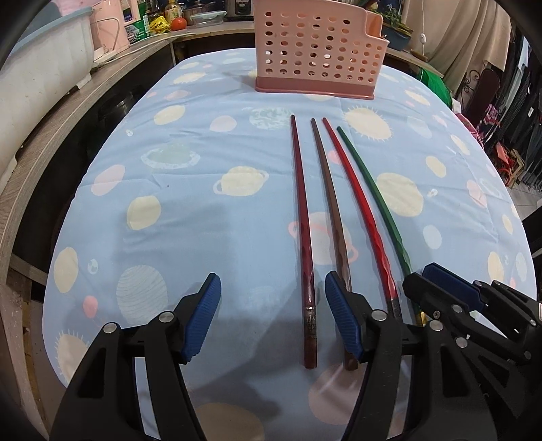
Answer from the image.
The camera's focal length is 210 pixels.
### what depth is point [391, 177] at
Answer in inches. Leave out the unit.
7.0

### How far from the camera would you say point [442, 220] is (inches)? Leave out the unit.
6.1

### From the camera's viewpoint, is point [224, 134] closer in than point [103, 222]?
nope

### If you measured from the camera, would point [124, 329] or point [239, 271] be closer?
point [124, 329]

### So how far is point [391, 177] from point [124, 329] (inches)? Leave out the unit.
9.1

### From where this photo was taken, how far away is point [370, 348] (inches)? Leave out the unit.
2.3

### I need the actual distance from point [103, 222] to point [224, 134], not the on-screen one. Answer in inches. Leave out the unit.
5.9

